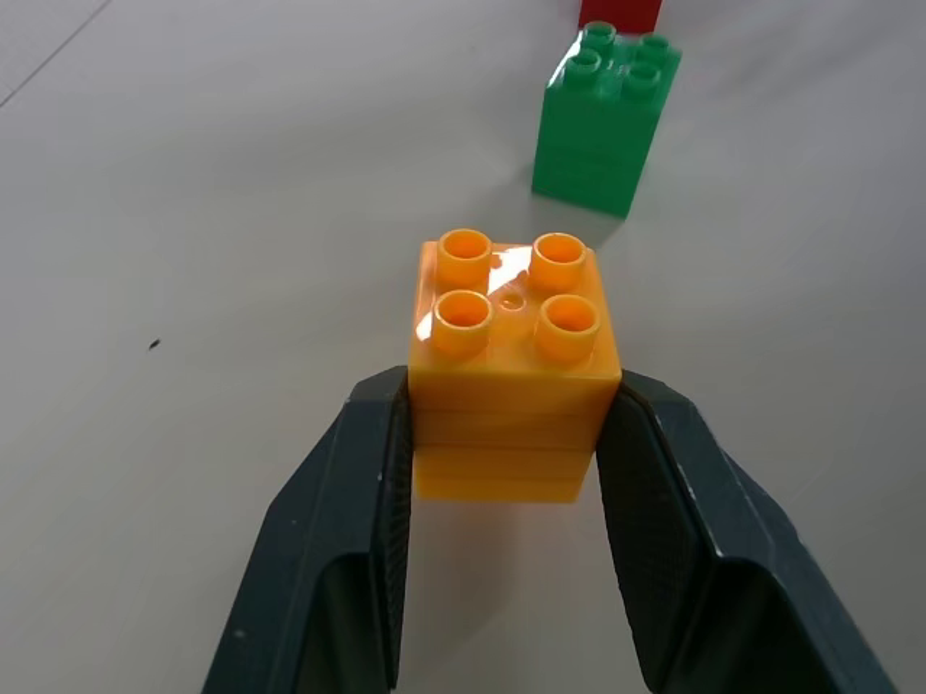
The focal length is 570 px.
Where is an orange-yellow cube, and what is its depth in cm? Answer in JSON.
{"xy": [512, 360], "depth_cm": 8.6}
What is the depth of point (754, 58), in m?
0.21
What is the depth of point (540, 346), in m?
0.09
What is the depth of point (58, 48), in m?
0.25
